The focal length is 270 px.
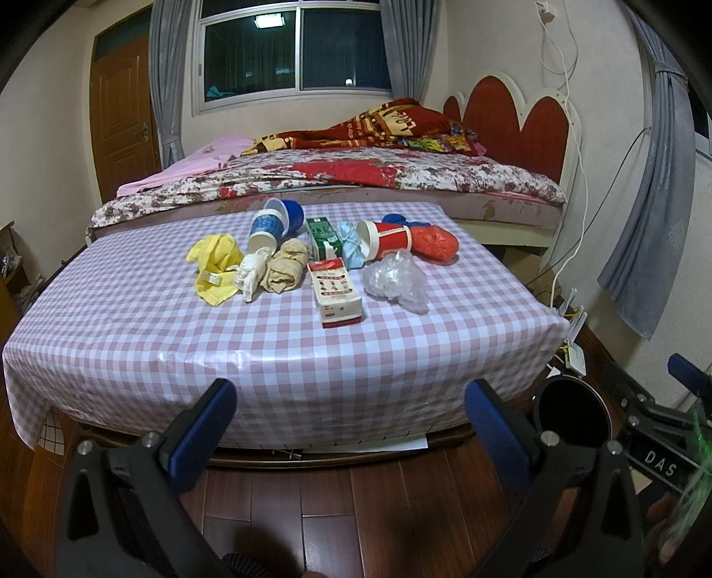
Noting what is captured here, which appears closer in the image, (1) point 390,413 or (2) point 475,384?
(2) point 475,384

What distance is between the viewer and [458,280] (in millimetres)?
405

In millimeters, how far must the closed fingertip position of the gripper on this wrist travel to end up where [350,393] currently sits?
194

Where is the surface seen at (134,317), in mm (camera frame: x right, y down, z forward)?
(-334, 22, 329)

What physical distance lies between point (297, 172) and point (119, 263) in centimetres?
55.7

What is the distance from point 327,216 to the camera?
0.632 metres

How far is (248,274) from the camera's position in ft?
1.198

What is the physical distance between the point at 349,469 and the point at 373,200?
73.6 cm

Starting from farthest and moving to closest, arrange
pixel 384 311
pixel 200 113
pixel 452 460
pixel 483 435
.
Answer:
pixel 200 113
pixel 452 460
pixel 384 311
pixel 483 435

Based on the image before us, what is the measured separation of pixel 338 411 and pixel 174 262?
0.431 m

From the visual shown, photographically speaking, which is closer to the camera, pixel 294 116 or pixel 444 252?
pixel 444 252

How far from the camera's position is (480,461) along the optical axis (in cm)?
55.2

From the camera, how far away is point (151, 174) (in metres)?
1.663

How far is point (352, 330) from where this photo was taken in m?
0.321

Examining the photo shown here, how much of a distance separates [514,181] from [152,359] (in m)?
1.153

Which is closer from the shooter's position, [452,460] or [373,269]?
[373,269]

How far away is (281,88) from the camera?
1616 millimetres

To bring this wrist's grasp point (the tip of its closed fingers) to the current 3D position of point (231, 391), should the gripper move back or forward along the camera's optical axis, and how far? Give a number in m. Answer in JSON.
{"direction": "back", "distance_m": 0.020}

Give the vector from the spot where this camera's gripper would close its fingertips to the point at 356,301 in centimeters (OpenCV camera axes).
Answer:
(1.0, -3.7, 18.2)

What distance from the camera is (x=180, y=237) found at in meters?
0.568

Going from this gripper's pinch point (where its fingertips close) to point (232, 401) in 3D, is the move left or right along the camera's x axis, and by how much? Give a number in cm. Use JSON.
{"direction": "left", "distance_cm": 5.3}

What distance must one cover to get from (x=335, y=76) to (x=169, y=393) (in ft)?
7.730

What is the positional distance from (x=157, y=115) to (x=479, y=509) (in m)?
2.775

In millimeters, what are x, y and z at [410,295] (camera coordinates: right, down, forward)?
(79, -10, 340)

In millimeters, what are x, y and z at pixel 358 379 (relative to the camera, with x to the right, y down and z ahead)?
(11, 85, 300)

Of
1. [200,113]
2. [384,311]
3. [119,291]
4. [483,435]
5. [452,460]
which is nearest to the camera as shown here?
[483,435]

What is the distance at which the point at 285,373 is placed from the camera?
288mm
